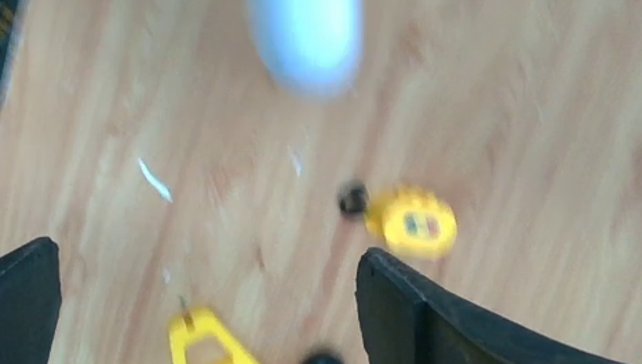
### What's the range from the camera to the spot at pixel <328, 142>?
Approx. 454 mm

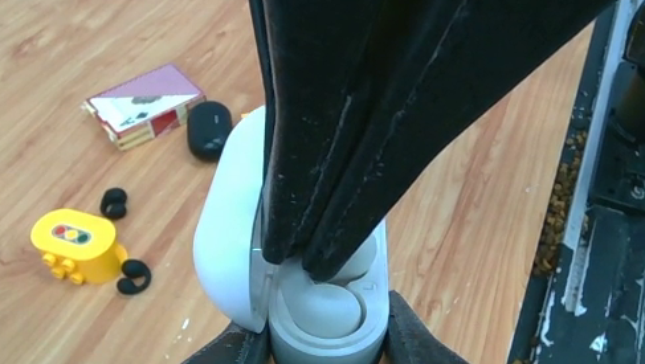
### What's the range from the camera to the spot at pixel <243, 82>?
Approx. 577 mm

